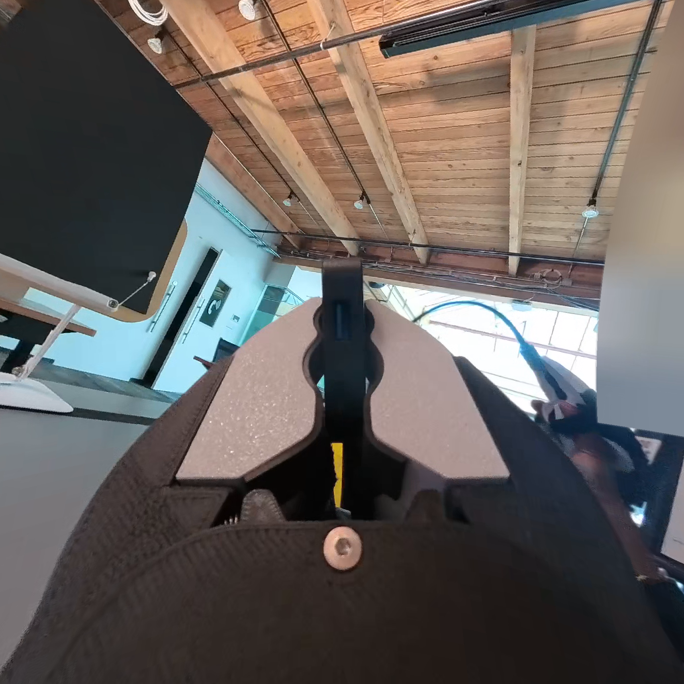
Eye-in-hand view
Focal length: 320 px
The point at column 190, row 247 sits 4.9 m from the camera.
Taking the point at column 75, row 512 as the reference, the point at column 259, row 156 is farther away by 4.0 m.
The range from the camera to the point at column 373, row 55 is 2.5 m.
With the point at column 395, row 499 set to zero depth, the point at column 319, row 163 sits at 3.9 m.
